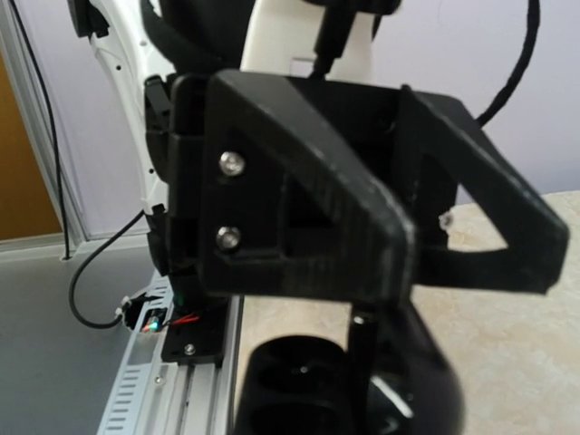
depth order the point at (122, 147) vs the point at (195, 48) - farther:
the point at (122, 147)
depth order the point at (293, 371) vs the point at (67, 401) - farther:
the point at (67, 401)
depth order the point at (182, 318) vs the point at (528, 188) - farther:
the point at (182, 318)
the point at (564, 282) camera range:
50.2 centimeters
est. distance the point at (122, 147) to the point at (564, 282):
64.4 centimeters
